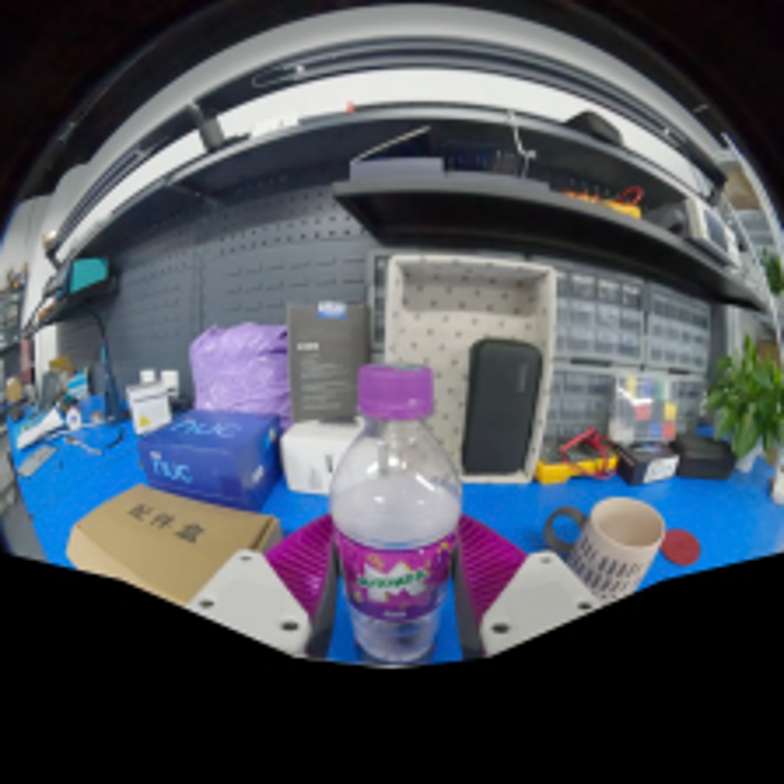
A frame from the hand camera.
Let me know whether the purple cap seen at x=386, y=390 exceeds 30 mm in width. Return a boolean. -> False
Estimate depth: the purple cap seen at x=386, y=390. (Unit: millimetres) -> 108 mm
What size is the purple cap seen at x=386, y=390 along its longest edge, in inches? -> 1.1 in
